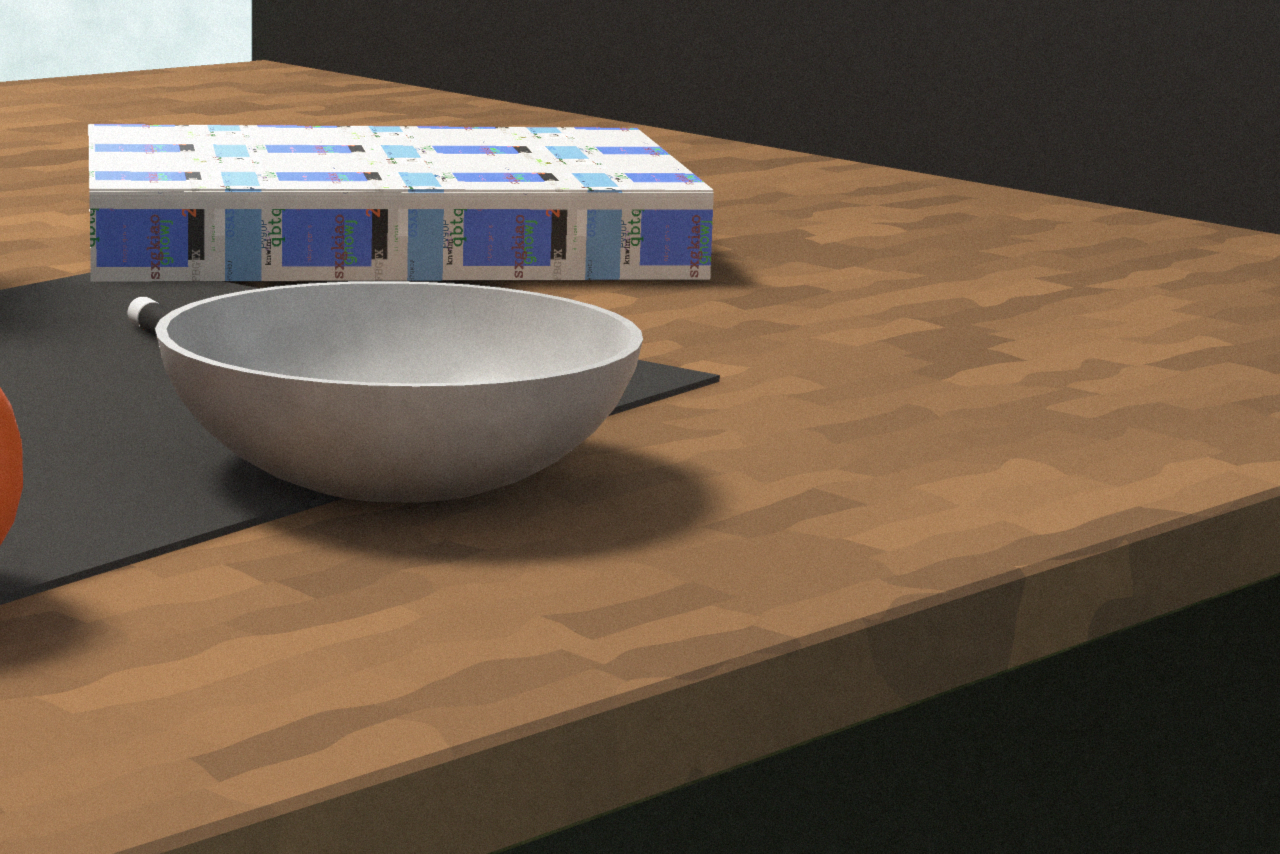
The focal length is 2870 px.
Query: What's the straight distance from the book at column 391, row 204 over to the bowl at column 398, row 345 in centimeters?
Result: 21.4cm
Query: State how much farther from the camera the book at column 391, row 204 is than the bowl at column 398, row 345. I need it in centimeters.
Result: 20.5cm
Query: Say the depth of the spot at column 405, row 359. I need it in centimeters.
Result: 84.5cm
Query: what depth is the spot at column 171, row 139 at
I need it in centimeters.
Result: 114.8cm
Query: what is distance between the spot at column 356, row 435 and the spot at column 117, row 252
I need it in centimeters.
Result: 33.4cm
